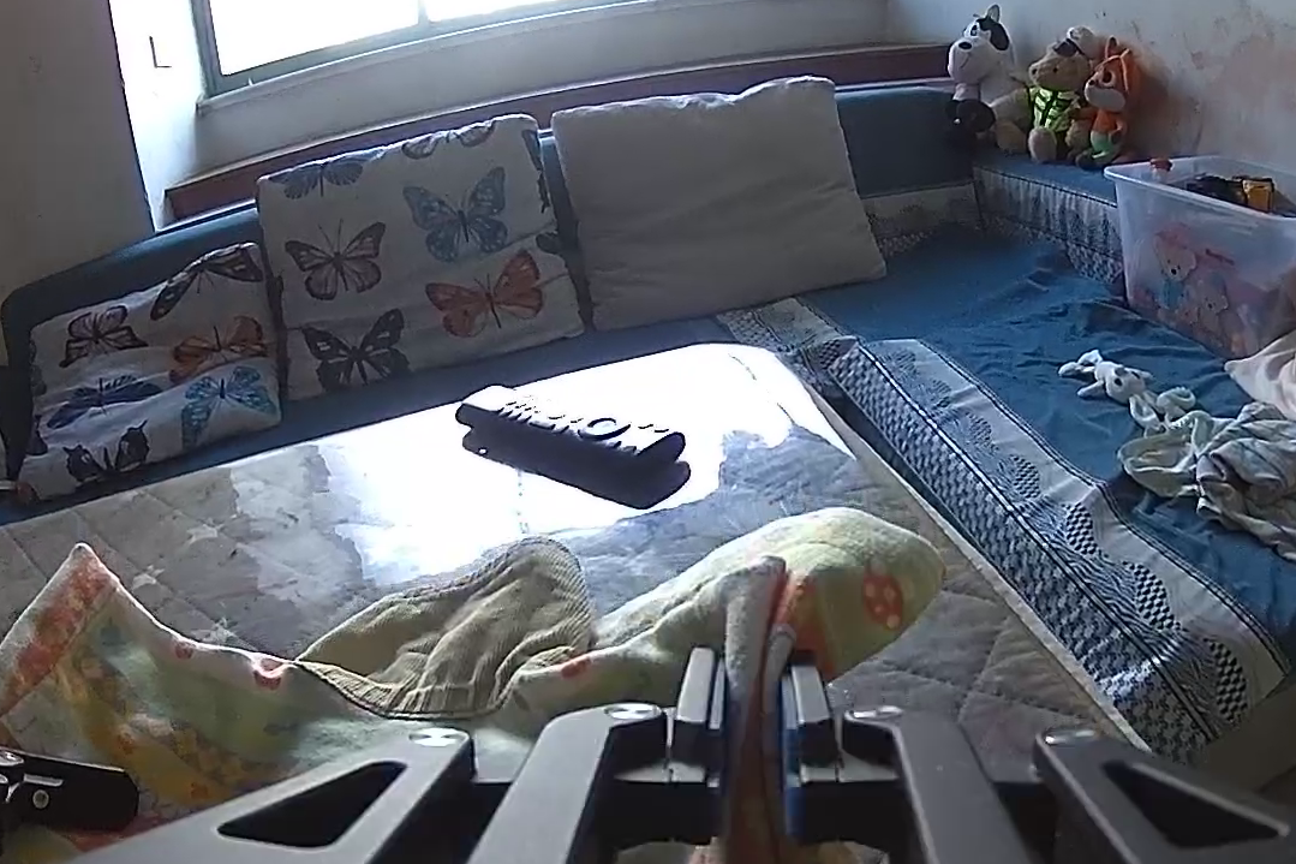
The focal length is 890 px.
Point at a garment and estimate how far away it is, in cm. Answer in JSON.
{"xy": [1285, 375], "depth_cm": 101.2}
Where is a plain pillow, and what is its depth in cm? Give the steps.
Position in the image: (704, 201)
Endpoints: (577, 224), (851, 169)
Apparent size = √((851 - 577)² + (224 - 169)²) = 279 px
Real size ≈ 58.7 cm
Distance from the camera = focal length × real size / apparent size = 890 × 58.7 / 279 = 187.3 cm
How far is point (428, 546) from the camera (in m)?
0.426
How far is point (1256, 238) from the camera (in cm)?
109.5
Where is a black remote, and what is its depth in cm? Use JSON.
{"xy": [617, 445], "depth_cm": 46.5}
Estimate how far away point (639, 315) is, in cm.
176.1
